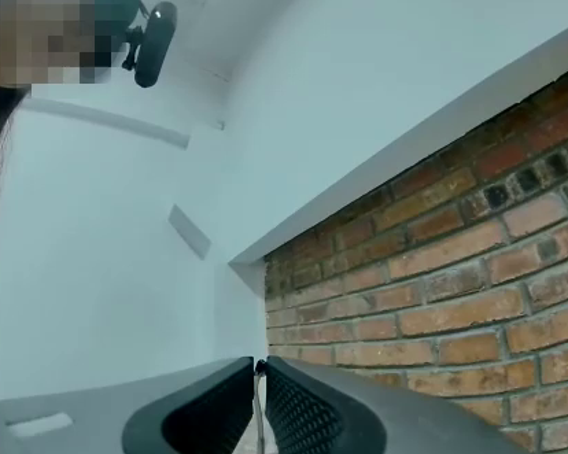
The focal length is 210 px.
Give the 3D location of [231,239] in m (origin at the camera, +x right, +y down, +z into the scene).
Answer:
(-0.198, 0.044, 0.759)

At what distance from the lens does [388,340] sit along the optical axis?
380mm

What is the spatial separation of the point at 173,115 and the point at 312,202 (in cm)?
109.0

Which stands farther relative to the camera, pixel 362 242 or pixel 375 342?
pixel 362 242

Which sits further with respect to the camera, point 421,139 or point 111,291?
point 111,291

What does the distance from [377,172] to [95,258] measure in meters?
0.894

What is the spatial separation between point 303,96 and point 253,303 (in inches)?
29.19

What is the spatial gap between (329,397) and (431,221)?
446 mm

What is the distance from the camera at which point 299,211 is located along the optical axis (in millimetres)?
511

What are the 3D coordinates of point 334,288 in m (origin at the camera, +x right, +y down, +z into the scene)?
(0.139, 0.166, 0.542)

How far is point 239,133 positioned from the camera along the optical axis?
38.89 inches

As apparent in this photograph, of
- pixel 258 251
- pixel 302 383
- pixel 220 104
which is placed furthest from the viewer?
pixel 220 104

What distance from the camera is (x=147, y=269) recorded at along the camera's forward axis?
2.163 feet

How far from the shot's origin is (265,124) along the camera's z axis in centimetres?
77.3

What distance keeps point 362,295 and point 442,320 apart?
188mm

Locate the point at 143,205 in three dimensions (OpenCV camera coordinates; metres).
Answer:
(-0.586, -0.108, 0.763)

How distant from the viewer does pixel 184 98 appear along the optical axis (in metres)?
1.200

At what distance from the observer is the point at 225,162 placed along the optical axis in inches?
40.50

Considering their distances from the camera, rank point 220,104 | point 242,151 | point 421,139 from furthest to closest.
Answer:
1. point 220,104
2. point 242,151
3. point 421,139

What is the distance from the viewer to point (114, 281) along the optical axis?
567 mm

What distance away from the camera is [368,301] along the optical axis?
1.486 feet

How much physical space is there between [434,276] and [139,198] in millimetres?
1020

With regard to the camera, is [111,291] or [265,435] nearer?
[265,435]
